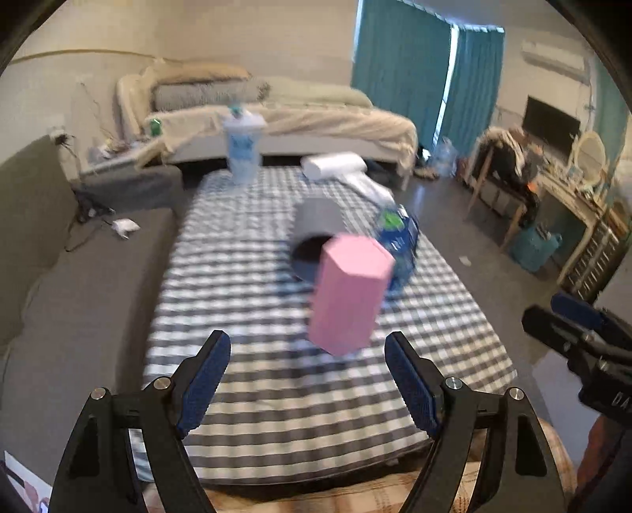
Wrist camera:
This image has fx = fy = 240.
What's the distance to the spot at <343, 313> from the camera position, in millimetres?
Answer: 182
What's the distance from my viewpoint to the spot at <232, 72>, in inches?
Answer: 49.5
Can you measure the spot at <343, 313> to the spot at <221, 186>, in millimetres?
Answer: 399
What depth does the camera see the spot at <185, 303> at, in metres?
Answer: 0.240
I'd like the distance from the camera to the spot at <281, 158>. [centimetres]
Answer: 173.0
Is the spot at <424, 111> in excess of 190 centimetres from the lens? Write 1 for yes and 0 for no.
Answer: 1
